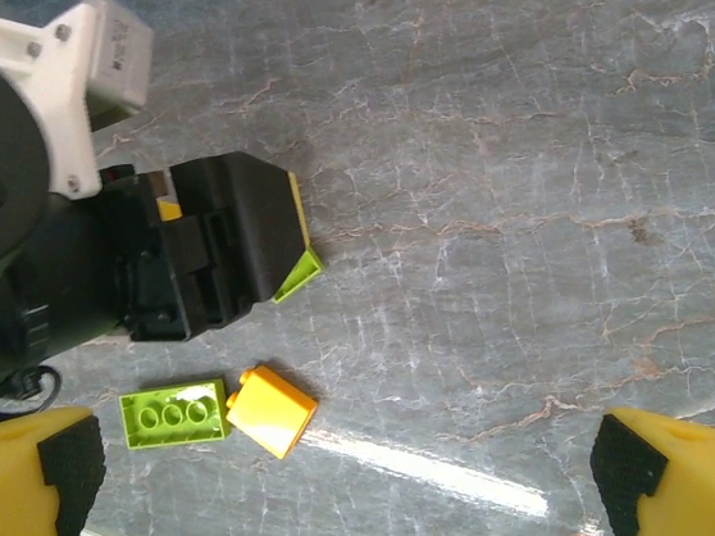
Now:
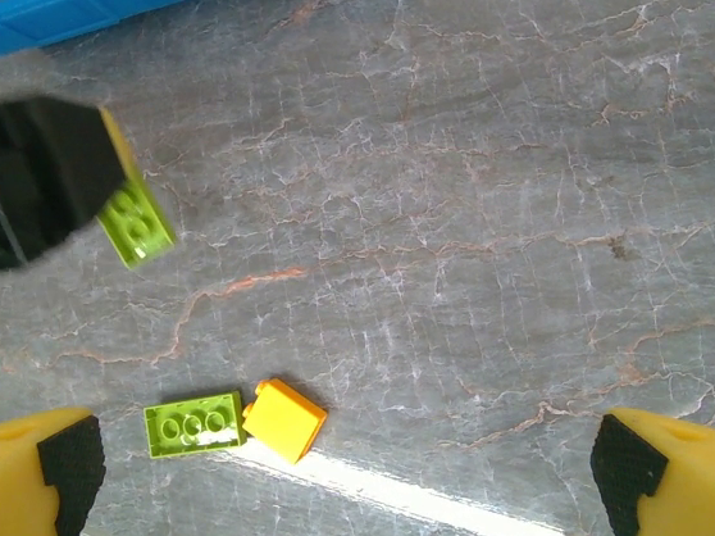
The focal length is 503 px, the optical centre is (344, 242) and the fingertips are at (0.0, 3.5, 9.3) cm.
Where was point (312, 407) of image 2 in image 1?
[302, 398]
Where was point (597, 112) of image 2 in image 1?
[623, 77]
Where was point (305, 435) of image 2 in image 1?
[294, 426]
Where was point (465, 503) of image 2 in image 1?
[464, 499]
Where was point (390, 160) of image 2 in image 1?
[388, 129]
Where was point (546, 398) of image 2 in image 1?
[553, 391]
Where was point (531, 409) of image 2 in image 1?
[536, 403]
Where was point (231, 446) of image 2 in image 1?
[214, 437]
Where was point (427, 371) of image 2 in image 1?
[426, 360]
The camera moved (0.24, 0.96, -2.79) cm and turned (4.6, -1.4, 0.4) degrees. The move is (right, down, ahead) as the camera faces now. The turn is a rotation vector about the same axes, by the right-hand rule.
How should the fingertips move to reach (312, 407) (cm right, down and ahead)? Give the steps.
In image 1: (302, 398)
Lens distortion: small
Corrected for the turn = (302, 398) rotated by (-4.6, 1.4, -0.4) degrees = (315, 443)
Shift in y = 443 - 407 = 36 px
Pixels from centre = 443 - 242 = 201 px
Depth = (focal length * move down - pixels from centre * move ahead) / shift = (503 * 0.96 - 201 * (-2.79)) / 36 = (482.88 - (-560.79)) / 36 = 1043.67 / 36 = 29.0 cm
Right of the camera = (x - centre x) * depth / focal length = (312 - 344) * 29.0 / 503 = -1.8 cm
Down from the camera = (y - centre y) * depth / focal length = (407 - 242) * 29.0 / 503 = 9.5 cm
From the fingertips = (right, down, depth) - fingertips = (-1.8, 9.5, 29.0) - (0.0, 3.5, 9.3) = (-1.8, 6.0, 19.7) cm
Between the fingers? no
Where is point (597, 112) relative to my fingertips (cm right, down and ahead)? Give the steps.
In image 1: (623, 77)
Lens distortion: small
Corrected for the turn = (623, 77) rotated by (-4.6, 1.4, -0.4) degrees = (632, 117)
Shift in x = 632 - 597 = 35 px
Pixels from centre = 632 - 344 = 288 px
Depth = (focal length * move right - pixels from centre * move ahead) / shift = (503 * 0.24 - 288 * (-2.79)) / 35 = (120.72 - (-803.52)) / 35 = 924.24 / 35 = 26.4 cm
Right of the camera = (x - centre x) * depth / focal length = (597 - 344) * 26.4 / 503 = 13.3 cm
Down from the camera = (y - centre y) * depth / focal length = (112 - 242) * 26.4 / 503 = -6.8 cm
From the fingertips = (right, down, depth) - fingertips = (13.3, -6.8, 26.4) - (0.0, 3.5, 9.3) = (13.3, -10.3, 17.1) cm
Between the fingers? no
